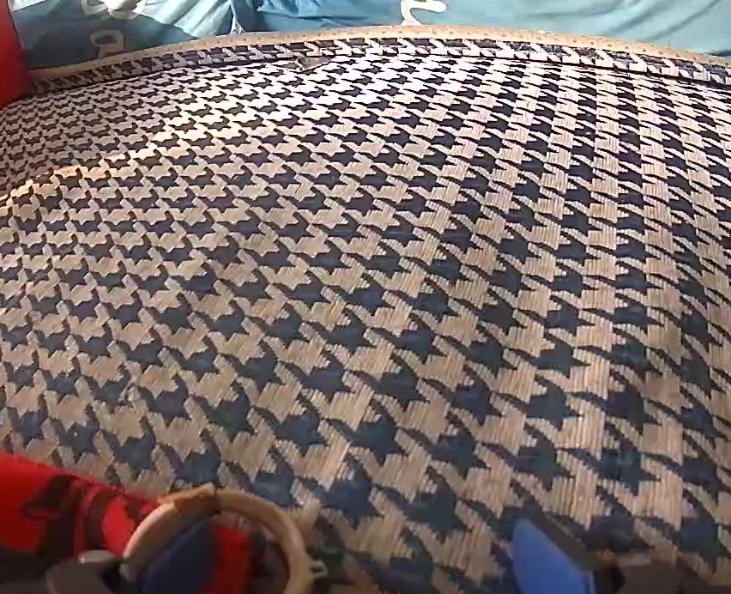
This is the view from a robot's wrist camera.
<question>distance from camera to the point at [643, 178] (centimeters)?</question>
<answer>30.8 cm</answer>
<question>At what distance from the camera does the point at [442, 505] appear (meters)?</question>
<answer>0.175 m</answer>
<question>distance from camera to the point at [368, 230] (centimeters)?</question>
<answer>29.7 cm</answer>
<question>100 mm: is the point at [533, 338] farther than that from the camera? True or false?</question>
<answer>True</answer>
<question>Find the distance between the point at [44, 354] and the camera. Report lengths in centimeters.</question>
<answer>25.6 cm</answer>
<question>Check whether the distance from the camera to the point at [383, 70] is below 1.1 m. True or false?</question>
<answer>True</answer>
